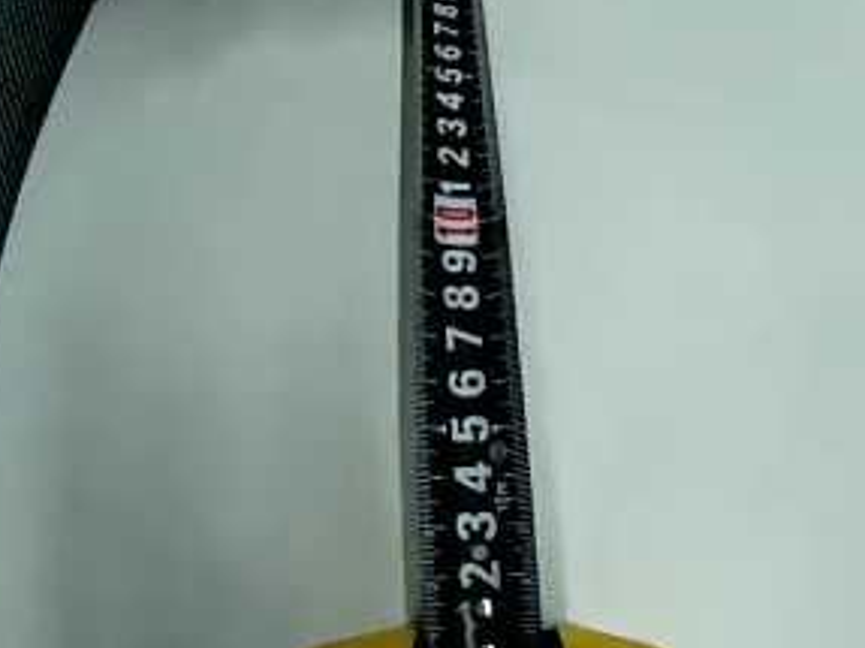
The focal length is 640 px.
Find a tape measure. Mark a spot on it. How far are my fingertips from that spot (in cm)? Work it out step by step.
Where the fingertips would meet: pixel (508, 601), depth ≈ 12.5 cm
Tape measure: pixel (477, 589), depth ≈ 11.0 cm
Ahead = object depth - fingertip depth = 11.0 - 12.5 = -1.5 cm
Right of the fingertips ≈ -0.6 cm
Down from the fingertips ≈ -1.0 cm
Total distance = sqrt(ahead^2 + right^2 + down^2) = sqrt((-1.5)^2 + (-0.6)^2 + (-1.0)^2) = 1.9 cm
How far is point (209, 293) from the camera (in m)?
0.154
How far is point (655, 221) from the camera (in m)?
0.160
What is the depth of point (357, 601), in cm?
12.7
